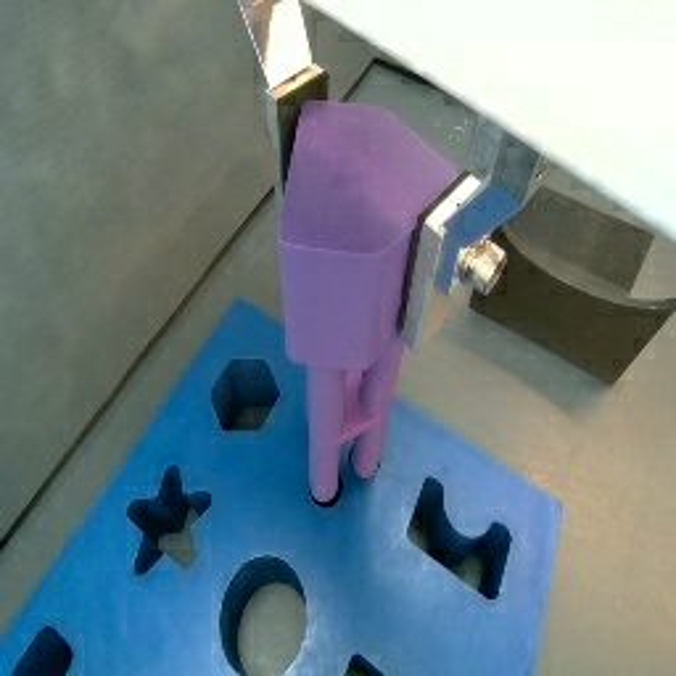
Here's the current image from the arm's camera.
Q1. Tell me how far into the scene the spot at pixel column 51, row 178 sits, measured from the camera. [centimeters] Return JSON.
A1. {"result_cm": 28.5}

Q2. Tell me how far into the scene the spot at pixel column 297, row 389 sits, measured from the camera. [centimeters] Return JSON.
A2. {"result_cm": 26.0}

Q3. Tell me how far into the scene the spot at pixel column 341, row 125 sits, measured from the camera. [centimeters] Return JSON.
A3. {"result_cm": 15.3}

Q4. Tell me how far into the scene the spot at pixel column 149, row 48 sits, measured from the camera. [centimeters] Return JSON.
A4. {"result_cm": 33.4}

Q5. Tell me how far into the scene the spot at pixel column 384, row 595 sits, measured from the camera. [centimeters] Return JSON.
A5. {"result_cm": 20.8}

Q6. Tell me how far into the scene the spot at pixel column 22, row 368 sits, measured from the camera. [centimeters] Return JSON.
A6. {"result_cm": 27.0}

